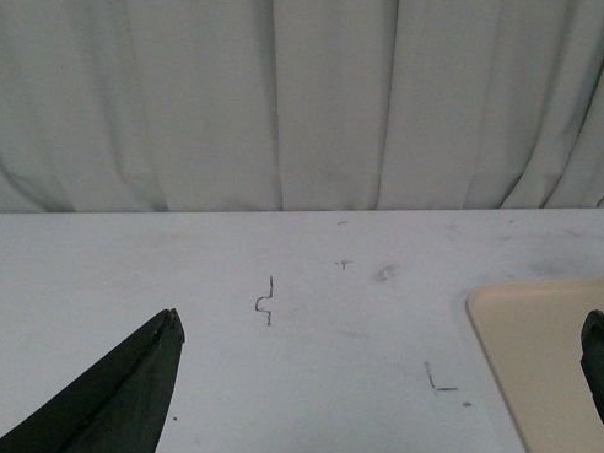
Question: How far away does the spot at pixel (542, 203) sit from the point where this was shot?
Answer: 60.5 centimeters, roughly.

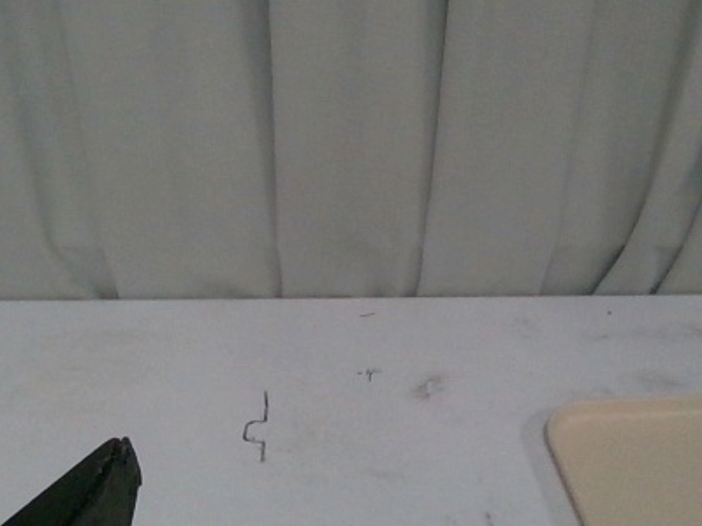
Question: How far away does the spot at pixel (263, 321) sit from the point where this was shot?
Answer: 58.9 centimeters, roughly.

